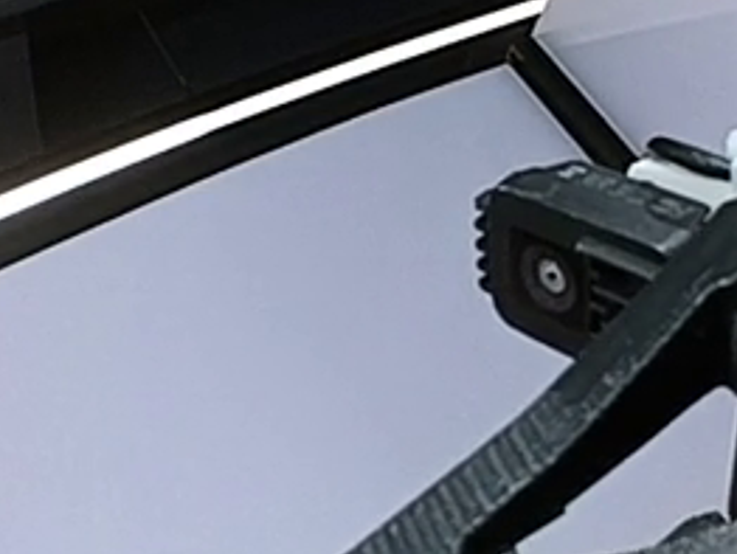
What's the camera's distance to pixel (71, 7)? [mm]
2565

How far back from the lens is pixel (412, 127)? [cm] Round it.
99

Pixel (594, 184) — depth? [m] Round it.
0.18

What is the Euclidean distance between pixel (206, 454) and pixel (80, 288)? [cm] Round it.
19

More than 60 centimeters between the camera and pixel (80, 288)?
yes

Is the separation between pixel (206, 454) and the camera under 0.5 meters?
no

